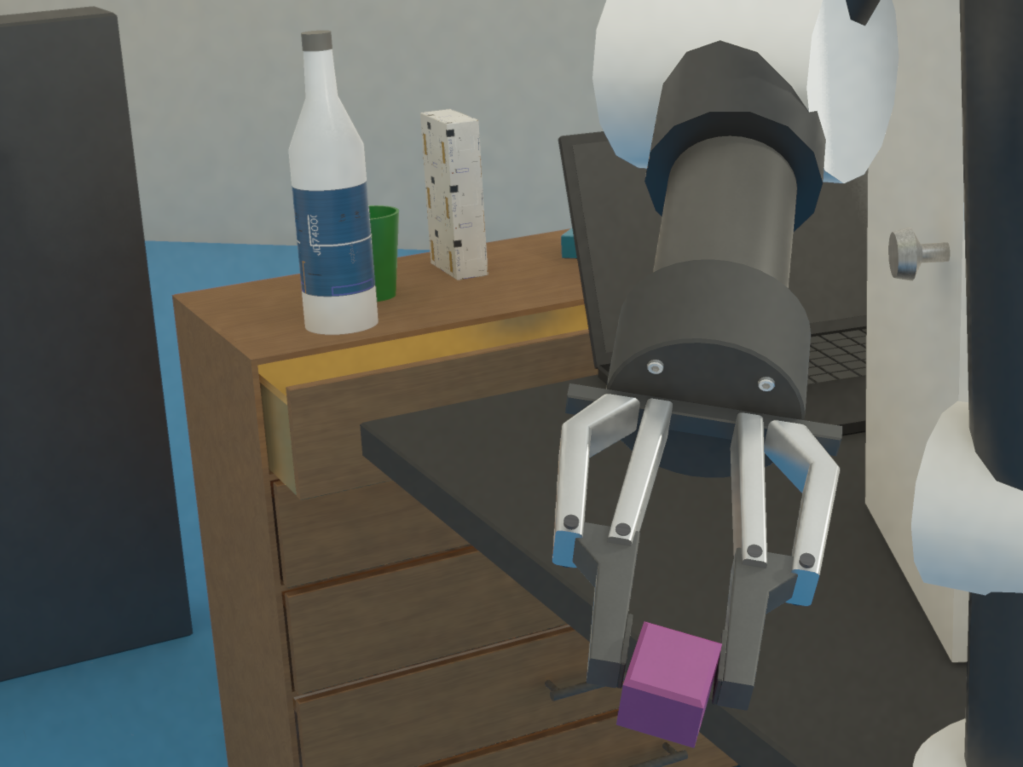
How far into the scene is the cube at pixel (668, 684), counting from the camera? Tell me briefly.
Close to 47.0 cm.
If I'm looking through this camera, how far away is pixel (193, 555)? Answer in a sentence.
It's about 286.1 cm away.
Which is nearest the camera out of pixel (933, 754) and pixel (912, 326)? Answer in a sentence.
Pixel (933, 754) sits closer.
